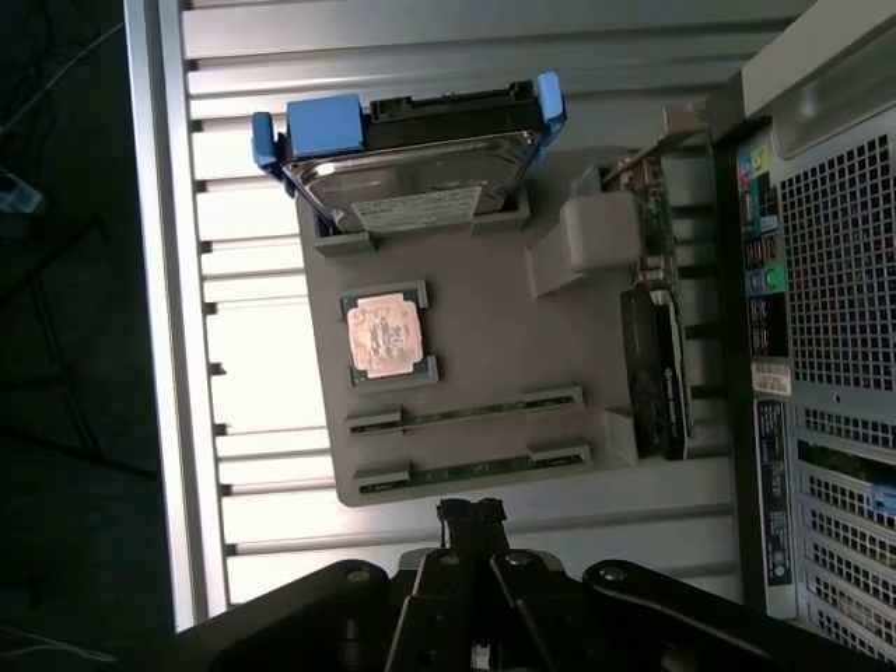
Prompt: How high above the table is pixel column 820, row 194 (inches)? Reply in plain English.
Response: Pixel column 820, row 194 is 3.5 inches above the table.

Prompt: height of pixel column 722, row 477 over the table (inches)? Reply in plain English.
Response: Measured up from the table, pixel column 722, row 477 is at 0.0 inches.

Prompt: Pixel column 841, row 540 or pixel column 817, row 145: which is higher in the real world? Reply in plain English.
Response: The one that's higher is pixel column 817, row 145.

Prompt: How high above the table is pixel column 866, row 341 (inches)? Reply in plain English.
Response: Relative to the table, the height of pixel column 866, row 341 is 4.2 inches.

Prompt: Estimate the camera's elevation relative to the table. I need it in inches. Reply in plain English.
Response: The camera is 14.2 inches above the table.

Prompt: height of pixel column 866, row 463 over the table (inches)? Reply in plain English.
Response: Measured up from the table, pixel column 866, row 463 is at 3.2 inches.

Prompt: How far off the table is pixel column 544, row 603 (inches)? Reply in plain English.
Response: Measured up from the table, pixel column 544, row 603 is at 10.6 inches.

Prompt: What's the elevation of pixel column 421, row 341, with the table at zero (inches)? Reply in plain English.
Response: Pixel column 421, row 341 is 0.8 inches above the table.

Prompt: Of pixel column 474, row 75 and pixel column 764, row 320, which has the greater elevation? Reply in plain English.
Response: Of pixel column 474, row 75 and pixel column 764, row 320, pixel column 764, row 320 is higher.

